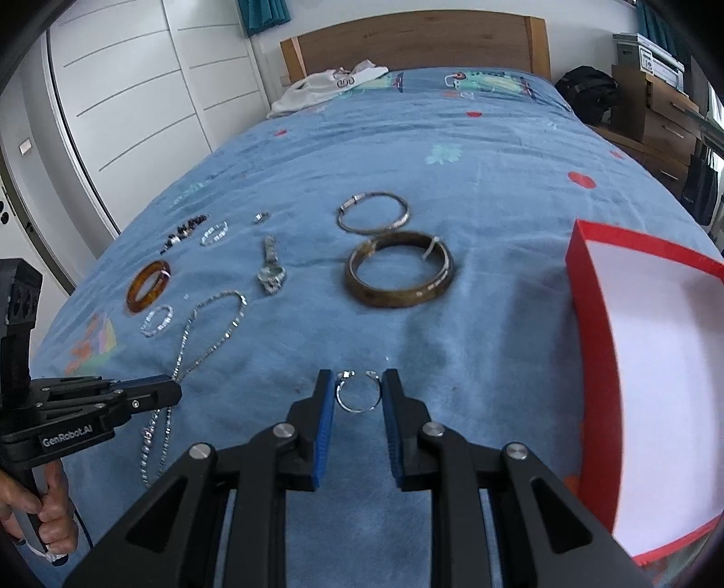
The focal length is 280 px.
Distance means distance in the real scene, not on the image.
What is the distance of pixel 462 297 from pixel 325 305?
0.087 meters

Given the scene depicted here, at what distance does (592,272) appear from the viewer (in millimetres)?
115

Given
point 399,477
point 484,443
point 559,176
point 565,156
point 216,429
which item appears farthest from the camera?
point 565,156

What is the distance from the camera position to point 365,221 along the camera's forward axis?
9.63 inches

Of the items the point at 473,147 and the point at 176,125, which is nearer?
the point at 473,147

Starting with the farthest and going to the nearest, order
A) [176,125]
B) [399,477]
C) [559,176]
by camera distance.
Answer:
[176,125] → [559,176] → [399,477]

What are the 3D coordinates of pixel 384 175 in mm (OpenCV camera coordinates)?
(32, -154, 307)

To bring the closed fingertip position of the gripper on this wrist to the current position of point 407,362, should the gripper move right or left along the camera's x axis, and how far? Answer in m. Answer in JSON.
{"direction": "right", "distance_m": 0.024}

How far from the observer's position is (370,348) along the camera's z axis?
5.95 inches

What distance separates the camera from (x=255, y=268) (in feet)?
0.757

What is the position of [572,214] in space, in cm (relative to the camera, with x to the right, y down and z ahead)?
(21.0, -8.9, 20.2)

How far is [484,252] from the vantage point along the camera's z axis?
18.5 cm

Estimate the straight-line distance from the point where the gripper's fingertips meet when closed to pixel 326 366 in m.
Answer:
0.028

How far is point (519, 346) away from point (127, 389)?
0.748 feet

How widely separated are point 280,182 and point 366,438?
355 mm

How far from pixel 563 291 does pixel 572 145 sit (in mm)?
435

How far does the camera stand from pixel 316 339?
0.164 m

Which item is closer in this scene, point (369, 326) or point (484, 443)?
point (484, 443)

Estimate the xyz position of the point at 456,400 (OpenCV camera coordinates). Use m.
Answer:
(0.047, 0.046, 0.120)

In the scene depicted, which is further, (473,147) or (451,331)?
(473,147)

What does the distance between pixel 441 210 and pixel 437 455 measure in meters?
0.217

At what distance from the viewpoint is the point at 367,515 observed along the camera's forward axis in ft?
0.309

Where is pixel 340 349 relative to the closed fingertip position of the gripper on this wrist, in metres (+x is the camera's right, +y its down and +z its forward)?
(-0.011, -0.011, 0.026)

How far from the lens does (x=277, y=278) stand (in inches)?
8.35

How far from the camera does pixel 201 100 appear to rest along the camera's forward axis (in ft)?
3.316

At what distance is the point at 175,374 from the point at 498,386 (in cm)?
21.6

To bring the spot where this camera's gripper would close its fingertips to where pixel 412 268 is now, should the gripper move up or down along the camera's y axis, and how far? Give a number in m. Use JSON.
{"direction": "up", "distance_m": 0.061}
